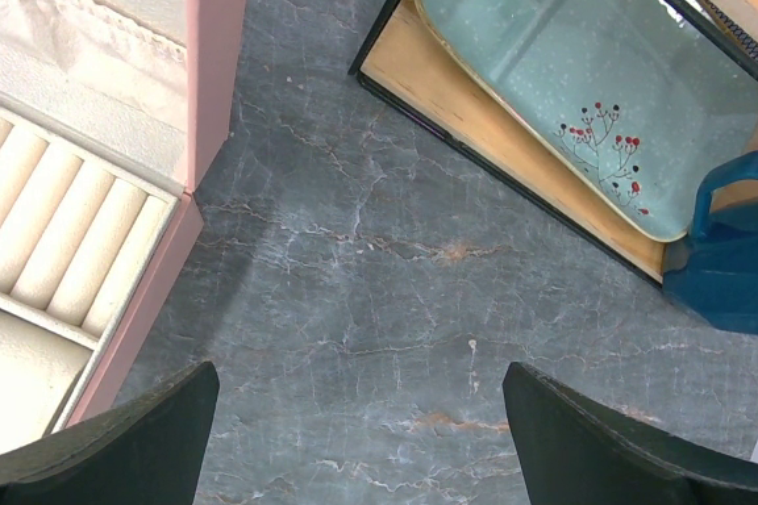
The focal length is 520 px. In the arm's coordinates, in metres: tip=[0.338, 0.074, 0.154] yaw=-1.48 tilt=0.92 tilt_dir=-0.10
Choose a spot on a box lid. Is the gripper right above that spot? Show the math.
Box lid: at (124, 71)
Spot straight below the gripper: (300, 349)
Error right in the picture ~ -0.070 m
Error up in the picture ~ 0.099 m
Picture right, in the arm's axes = (cos(yaw), sin(yaw)) = (cos(-1.48), sin(-1.48)) = (0.091, -0.996)
Picture up, in the arm's axes = (-sin(yaw), cos(yaw)) = (0.996, 0.091)
Move = error right * picture right + error up * picture up = -0.070 * (0.091, -0.996) + 0.099 * (0.996, 0.091) = (0.092, 0.079) m
Goal = tip + move = (0.338, 0.074) + (0.092, 0.079) = (0.430, 0.153) m
Length of the move = sqrt(0.092**2 + 0.079**2) = 0.121 m
Lined up (within 0.02 m)? 0.121 >= 0.02, so no
